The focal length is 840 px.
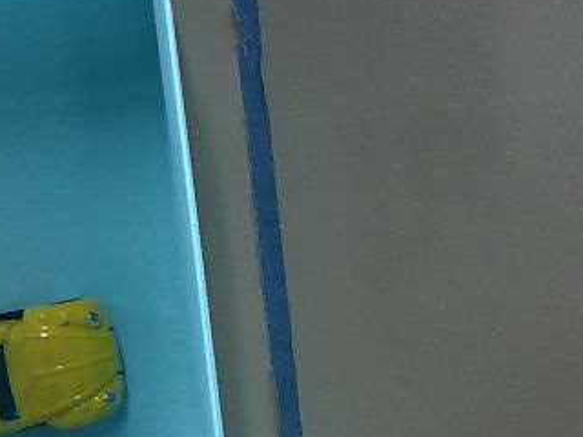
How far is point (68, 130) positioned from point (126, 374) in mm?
102

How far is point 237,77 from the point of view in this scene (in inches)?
13.68

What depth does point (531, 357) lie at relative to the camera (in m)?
0.353

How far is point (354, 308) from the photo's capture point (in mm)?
351

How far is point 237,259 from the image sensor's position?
1.146 ft

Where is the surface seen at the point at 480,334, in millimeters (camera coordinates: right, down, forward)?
(79, 49, 352)

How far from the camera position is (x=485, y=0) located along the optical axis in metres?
0.349

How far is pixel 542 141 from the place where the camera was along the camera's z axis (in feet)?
1.151

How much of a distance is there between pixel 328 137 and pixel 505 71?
0.078 metres

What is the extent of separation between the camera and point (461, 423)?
0.353 m

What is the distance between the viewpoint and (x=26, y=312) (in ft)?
1.077

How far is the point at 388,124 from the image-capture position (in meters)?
0.349

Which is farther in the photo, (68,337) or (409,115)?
(409,115)

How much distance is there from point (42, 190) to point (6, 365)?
7.3 cm

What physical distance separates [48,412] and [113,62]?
0.140 metres

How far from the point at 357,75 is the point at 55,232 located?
0.139m

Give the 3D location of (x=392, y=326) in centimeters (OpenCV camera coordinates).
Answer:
(4.2, 4.5, 35.1)

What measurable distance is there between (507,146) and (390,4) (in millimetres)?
76

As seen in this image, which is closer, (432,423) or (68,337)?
(68,337)

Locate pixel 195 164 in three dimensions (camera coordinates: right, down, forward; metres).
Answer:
(-0.039, -0.022, 0.348)

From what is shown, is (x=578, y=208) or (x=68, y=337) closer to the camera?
(x=68, y=337)
